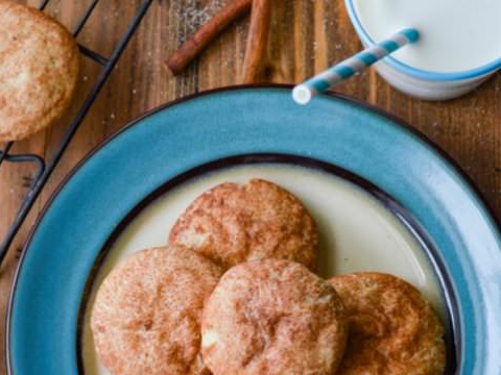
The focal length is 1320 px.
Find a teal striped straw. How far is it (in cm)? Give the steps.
Position in the image: (352, 66)
Edge pixels: (293, 98), (416, 30)
Size in the image = √((416 − 293)² + (98 − 30)²) = 141 px
Real size ≈ 6.5 cm
Depth = focal length × real size ÷ size in the image = 1320 × 6.5 ÷ 141 = 60.9 cm
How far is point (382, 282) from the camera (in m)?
0.665
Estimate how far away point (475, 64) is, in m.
0.673
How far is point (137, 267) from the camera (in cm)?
67.0
